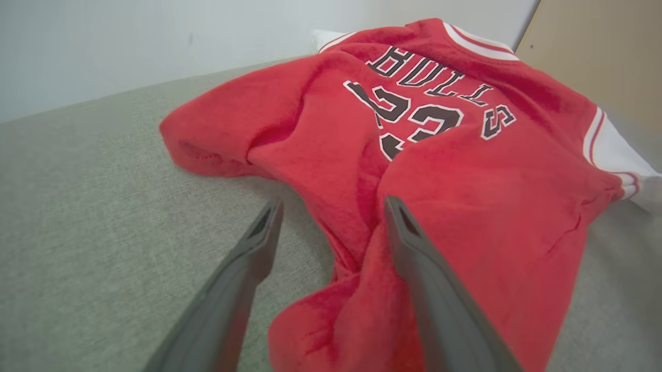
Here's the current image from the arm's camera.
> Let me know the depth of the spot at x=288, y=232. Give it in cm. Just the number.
13.5
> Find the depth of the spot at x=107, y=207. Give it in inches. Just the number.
5.0
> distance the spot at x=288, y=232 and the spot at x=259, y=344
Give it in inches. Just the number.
2.1
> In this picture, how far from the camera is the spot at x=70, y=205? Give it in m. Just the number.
0.125
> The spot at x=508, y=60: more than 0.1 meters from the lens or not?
yes
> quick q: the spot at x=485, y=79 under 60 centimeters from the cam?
yes
